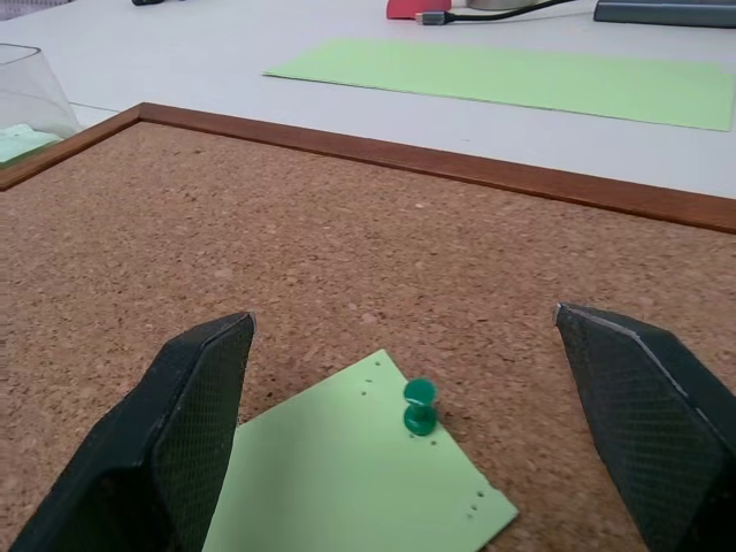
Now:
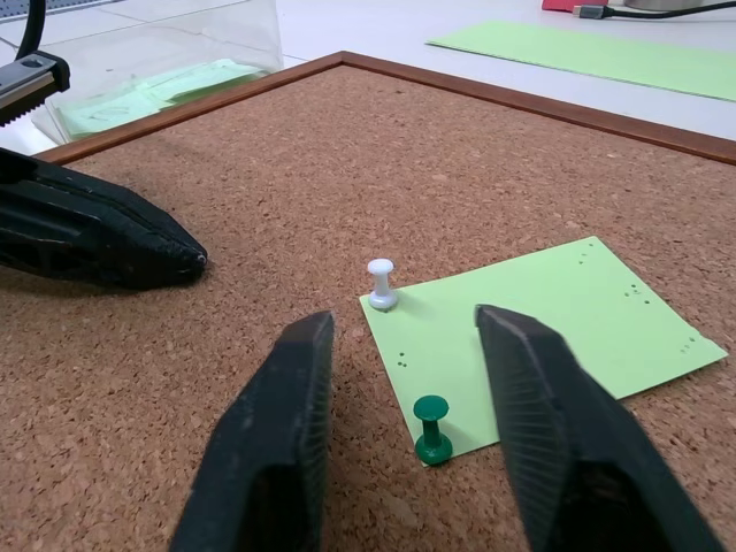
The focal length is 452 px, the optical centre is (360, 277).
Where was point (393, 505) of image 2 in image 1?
out of view
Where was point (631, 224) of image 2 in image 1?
[434, 305]
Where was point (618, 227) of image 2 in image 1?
[419, 311]
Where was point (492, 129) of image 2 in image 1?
[295, 189]
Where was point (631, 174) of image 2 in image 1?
[440, 228]
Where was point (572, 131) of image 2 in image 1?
[382, 177]
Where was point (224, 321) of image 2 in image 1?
out of view
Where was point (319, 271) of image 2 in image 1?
[39, 468]
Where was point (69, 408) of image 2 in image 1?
out of view
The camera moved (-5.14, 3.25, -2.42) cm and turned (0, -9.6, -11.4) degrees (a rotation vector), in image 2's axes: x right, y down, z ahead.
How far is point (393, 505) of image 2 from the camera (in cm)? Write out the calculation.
Match in image 1: out of view, so can't triangulate
Estimated depth ≈ 8.7 cm
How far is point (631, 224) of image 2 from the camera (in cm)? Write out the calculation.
Match in image 1: (434, 305)
Lens distortion: small
With the camera's turn undone = (434, 305) rotated by (0, 9.6, 11.4) degrees = (507, 329)
Parallax in x = 507 - 631 = -124 px
Pixels from centre = 507 - 360 = 147 px
Depth = (focal length * move right - pixels from centre * move ahead) / parallax = (452 * (-5.14) - 147 * (-2.42)) / (-124) = (-2323.28 - (-355.74)) / (-124) = -1967.54 / (-124) = 15.9 cm
